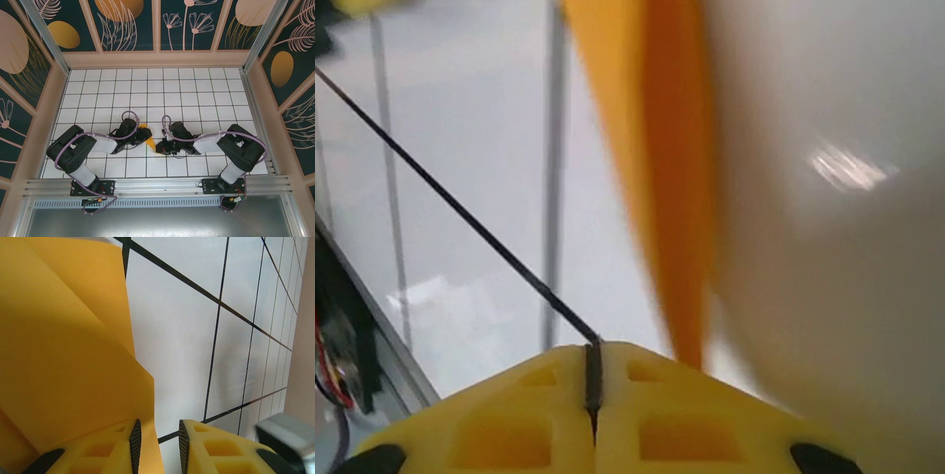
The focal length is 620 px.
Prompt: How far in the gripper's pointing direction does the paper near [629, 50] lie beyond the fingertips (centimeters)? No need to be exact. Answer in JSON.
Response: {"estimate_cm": 2}

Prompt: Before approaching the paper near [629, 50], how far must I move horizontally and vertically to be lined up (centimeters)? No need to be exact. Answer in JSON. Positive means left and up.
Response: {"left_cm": 0, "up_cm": 4}

